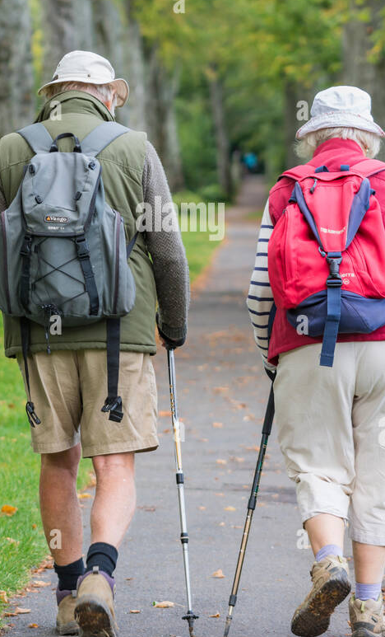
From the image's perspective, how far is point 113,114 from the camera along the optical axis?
561 cm

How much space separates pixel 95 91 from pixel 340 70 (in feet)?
127

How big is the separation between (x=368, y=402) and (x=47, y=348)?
1240mm

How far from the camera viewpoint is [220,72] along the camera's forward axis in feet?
206

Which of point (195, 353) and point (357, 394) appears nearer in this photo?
point (357, 394)

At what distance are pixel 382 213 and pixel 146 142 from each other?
96 cm

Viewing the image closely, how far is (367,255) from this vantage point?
16.8ft

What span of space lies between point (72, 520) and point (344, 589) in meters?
1.14

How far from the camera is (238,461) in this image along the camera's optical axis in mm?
9603

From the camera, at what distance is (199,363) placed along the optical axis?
15.3m

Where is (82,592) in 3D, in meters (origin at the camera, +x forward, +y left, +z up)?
(5.06, 0.40, -0.99)

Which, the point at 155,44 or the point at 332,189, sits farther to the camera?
the point at 155,44

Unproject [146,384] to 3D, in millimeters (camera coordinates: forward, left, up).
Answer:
(5386, 177, -254)

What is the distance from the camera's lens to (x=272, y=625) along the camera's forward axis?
5787mm

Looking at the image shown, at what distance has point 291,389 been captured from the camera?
5.32 meters

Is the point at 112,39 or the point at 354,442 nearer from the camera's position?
the point at 354,442

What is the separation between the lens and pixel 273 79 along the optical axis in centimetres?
4895

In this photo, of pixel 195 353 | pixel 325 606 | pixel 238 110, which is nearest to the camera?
pixel 325 606

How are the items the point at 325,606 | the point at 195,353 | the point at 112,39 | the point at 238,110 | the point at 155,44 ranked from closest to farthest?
the point at 325,606 → the point at 195,353 → the point at 112,39 → the point at 155,44 → the point at 238,110

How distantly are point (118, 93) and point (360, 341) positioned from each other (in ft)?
4.68

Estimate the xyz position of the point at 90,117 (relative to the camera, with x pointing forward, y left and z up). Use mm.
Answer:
(5397, 398, 785)

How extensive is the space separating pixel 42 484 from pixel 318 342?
1.22 metres

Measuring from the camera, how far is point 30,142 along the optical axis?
5.29 meters
